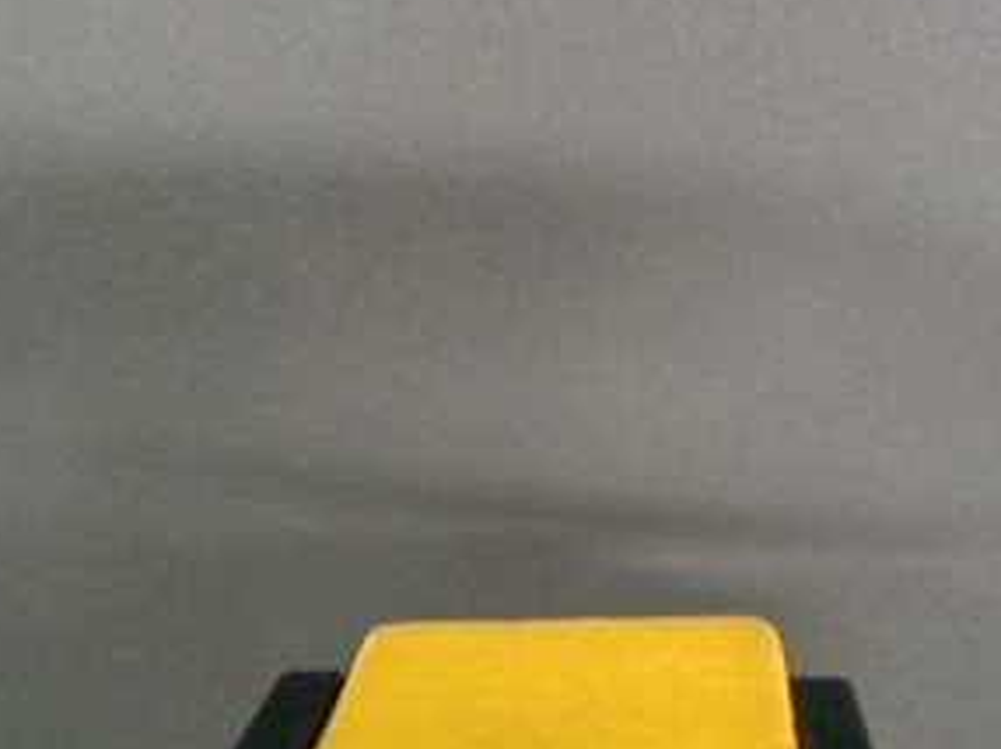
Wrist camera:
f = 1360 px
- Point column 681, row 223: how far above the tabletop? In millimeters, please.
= 0
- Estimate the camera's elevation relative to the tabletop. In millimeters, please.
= 201
